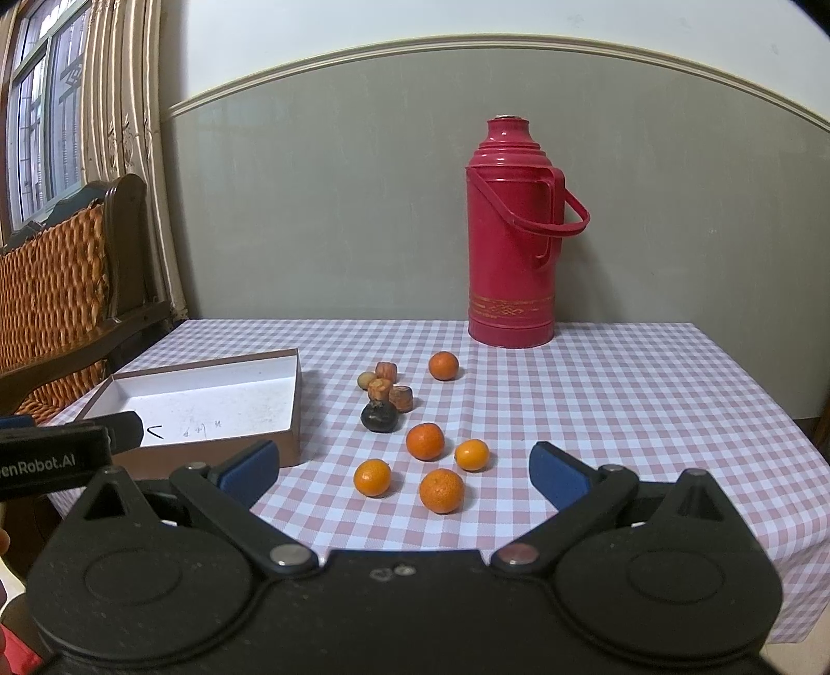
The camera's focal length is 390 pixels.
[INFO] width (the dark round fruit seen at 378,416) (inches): 1.6
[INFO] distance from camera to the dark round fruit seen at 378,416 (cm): 42.6
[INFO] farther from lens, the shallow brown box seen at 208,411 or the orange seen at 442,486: shallow brown box
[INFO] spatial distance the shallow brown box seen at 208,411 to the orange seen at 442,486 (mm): 349
